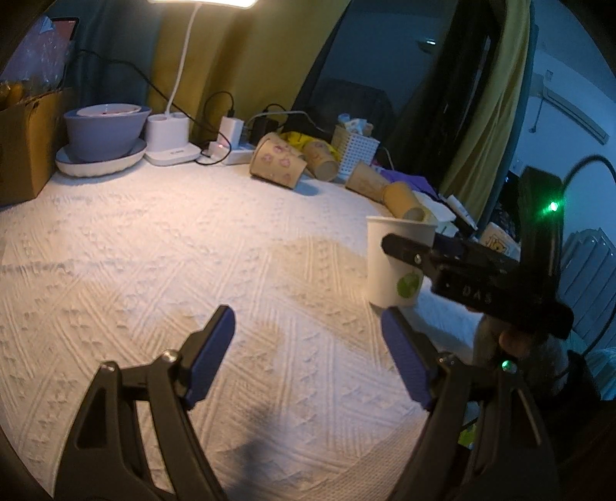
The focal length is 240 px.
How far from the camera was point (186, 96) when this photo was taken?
1.091 feet

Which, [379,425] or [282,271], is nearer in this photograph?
[379,425]

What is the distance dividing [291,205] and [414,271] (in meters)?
0.21

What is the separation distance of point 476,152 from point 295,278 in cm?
121.1

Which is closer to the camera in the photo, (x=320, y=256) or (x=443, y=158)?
(x=320, y=256)

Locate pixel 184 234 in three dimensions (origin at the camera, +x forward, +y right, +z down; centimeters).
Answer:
(21.8, -12.4, -1.6)

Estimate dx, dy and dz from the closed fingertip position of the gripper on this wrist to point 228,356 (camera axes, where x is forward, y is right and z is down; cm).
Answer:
(0.9, -5.2, 3.6)

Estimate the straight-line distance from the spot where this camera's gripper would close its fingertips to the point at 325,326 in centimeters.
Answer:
6.8

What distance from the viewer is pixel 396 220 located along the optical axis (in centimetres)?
18.8

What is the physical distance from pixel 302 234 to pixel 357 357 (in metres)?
0.17

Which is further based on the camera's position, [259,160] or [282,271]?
[259,160]

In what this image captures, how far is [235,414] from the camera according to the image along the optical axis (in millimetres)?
109

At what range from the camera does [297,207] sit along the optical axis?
13.95 inches

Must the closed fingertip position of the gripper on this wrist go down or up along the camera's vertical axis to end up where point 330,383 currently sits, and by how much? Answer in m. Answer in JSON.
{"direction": "down", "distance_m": 0.060}

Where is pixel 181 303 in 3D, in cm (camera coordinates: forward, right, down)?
(15.7, -9.4, 4.0)

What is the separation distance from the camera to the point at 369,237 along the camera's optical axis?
211mm

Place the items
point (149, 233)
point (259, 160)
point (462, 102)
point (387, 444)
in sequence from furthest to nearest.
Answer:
point (462, 102), point (259, 160), point (149, 233), point (387, 444)

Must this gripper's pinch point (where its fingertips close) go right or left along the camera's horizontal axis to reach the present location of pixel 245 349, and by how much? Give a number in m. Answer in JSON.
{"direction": "left", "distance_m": 0.042}

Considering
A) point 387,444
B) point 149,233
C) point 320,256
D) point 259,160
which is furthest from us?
point 259,160

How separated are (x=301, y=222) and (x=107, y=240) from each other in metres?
0.24

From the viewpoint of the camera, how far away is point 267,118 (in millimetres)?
446

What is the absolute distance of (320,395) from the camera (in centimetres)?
13.7

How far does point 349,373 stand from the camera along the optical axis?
0.16m

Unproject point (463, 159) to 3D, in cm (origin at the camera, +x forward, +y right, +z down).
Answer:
(92.6, 78.6, -45.1)

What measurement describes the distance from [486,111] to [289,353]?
1.32m

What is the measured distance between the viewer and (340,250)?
0.29 metres

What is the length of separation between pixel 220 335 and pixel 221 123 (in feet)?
1.44
